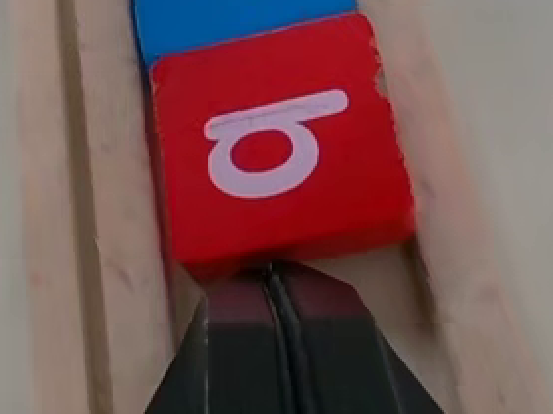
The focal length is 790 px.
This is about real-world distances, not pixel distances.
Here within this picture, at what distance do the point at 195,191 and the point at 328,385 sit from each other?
0.105ft

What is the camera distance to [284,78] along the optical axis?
3.92 inches

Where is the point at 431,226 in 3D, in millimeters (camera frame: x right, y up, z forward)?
(20, -3, 103)

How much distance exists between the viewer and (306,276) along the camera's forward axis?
0.10m

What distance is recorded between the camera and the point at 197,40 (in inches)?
4.04

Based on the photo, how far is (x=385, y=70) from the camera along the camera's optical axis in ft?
0.35

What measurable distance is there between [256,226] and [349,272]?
2.1cm

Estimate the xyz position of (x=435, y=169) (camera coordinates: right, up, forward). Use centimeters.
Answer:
(2.1, 0.5, 10.5)

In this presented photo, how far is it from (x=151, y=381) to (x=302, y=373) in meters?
0.03

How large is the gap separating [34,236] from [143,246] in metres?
0.01

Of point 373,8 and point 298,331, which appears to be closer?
point 298,331

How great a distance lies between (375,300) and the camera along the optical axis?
104 millimetres

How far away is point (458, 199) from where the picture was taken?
0.10m

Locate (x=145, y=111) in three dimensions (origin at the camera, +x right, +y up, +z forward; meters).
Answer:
(-0.018, 0.013, 0.107)

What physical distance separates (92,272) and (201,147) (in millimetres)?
22

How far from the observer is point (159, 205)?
0.341ft

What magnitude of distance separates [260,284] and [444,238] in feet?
0.08

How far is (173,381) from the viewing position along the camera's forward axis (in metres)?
0.08

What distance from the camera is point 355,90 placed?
3.86 inches
